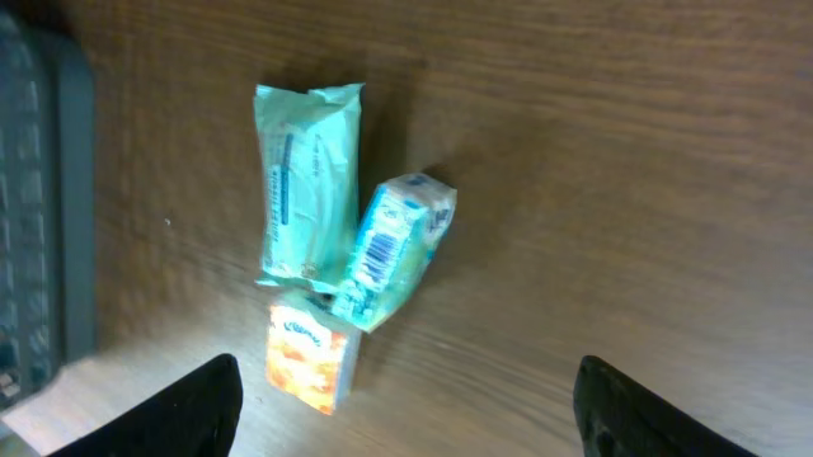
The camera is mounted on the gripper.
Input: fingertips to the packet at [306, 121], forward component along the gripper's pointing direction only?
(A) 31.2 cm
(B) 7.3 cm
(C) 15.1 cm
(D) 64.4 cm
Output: (C) 15.1 cm
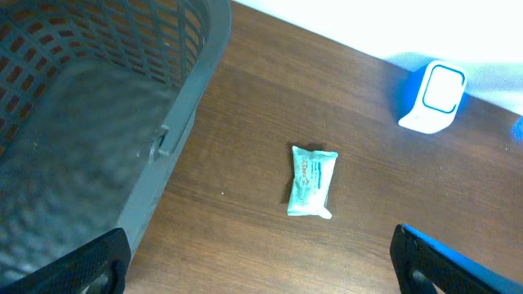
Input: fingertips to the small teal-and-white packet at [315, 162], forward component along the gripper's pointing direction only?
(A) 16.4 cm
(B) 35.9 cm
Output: (B) 35.9 cm
